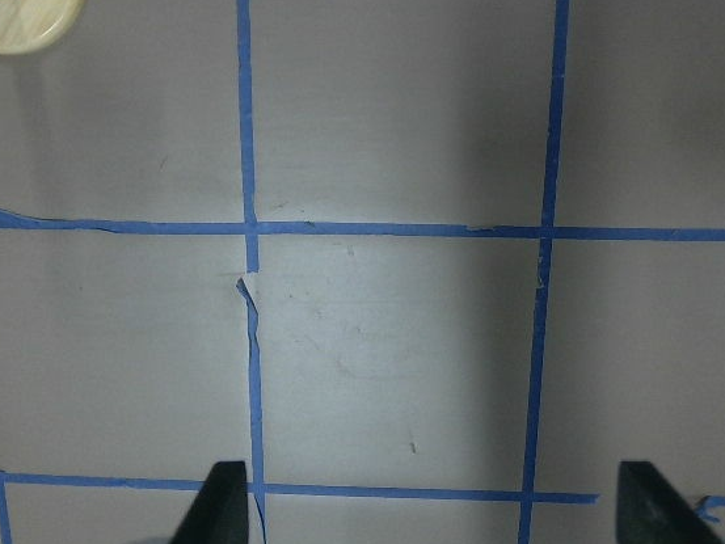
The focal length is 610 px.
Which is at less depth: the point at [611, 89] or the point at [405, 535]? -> point at [611, 89]
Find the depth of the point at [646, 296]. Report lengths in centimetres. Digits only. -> 49.6
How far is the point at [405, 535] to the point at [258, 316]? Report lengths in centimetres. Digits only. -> 24.4
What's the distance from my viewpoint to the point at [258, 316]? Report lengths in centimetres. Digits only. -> 52.2
